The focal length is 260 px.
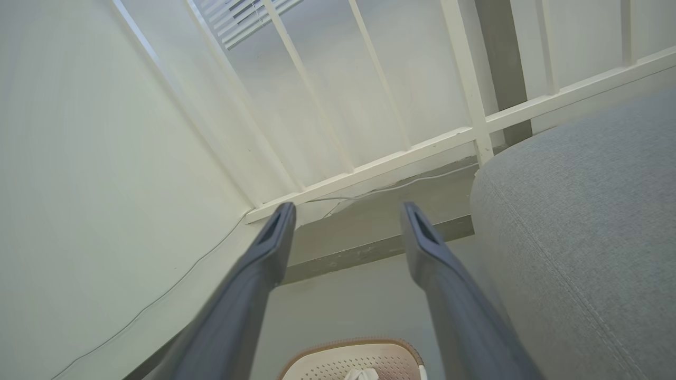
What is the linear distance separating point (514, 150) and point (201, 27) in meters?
0.809

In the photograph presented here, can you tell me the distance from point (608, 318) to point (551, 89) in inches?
26.64

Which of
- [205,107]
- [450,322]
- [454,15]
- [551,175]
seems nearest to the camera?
[450,322]

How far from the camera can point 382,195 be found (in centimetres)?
100.2

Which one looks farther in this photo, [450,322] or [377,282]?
[377,282]

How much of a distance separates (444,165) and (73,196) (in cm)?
118.5

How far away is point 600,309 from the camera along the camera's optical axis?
192 millimetres

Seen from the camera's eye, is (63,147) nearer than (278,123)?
Yes

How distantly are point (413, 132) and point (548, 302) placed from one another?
2.488ft

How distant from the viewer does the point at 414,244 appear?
0.283 feet

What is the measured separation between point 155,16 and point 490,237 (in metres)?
1.065

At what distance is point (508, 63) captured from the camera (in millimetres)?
792

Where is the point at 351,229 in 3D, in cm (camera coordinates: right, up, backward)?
(4.9, -14.0, -90.0)

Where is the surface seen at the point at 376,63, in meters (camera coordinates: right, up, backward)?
(0.103, 0.334, -0.680)

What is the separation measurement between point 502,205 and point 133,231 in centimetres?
97.8

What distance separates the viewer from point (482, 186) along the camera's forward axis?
41.8 cm

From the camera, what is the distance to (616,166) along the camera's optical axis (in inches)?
10.32

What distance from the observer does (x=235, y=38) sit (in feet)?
2.743

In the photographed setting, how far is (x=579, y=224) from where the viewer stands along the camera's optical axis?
245mm

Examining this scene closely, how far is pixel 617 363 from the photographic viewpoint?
0.166 m

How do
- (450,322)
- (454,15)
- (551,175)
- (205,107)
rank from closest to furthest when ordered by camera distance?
(450,322) < (551,175) < (454,15) < (205,107)

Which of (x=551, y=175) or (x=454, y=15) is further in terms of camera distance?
(x=454, y=15)

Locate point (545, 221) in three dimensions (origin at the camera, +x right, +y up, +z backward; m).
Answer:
(0.226, -0.036, -0.276)
